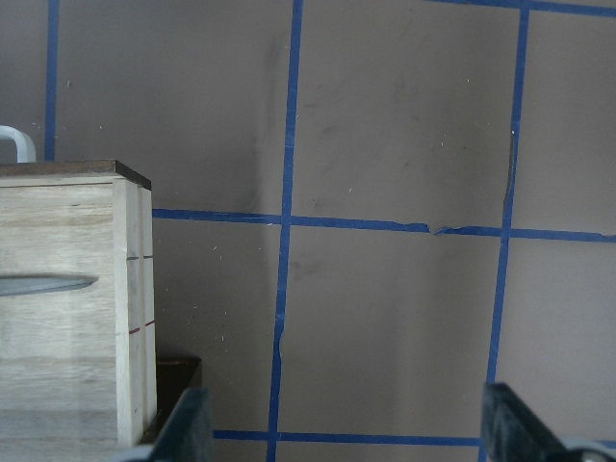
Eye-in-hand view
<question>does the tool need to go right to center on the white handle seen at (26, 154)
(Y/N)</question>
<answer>N</answer>
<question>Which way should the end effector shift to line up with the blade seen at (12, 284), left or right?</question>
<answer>Going by the photo, left.</answer>
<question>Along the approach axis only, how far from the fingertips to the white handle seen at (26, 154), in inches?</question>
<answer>Around 6.8 inches to go.</answer>
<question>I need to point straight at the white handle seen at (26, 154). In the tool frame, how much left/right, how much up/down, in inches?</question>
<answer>You'd move 8.6 inches left and 3.8 inches up.</answer>
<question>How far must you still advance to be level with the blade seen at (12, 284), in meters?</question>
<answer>0.183 meters more.</answer>
